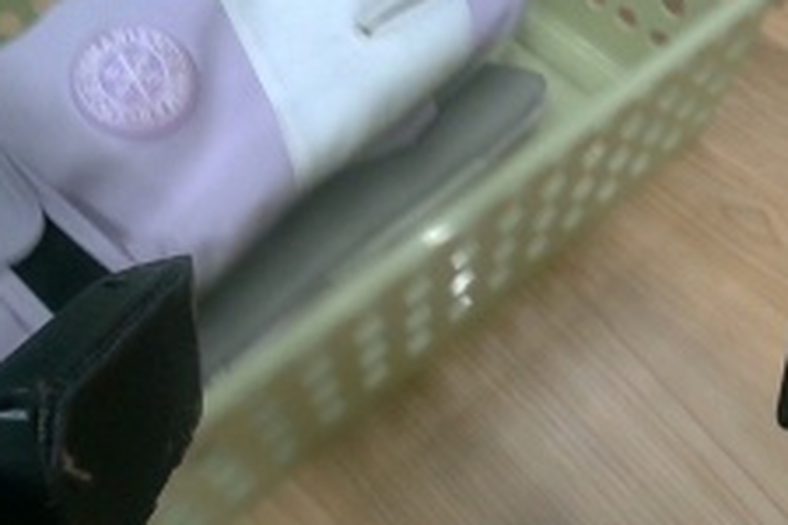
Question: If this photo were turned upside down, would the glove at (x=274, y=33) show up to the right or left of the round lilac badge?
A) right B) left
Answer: B

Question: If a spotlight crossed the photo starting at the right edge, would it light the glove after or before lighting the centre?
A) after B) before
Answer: A

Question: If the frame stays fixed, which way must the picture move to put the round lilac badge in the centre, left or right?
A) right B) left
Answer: A

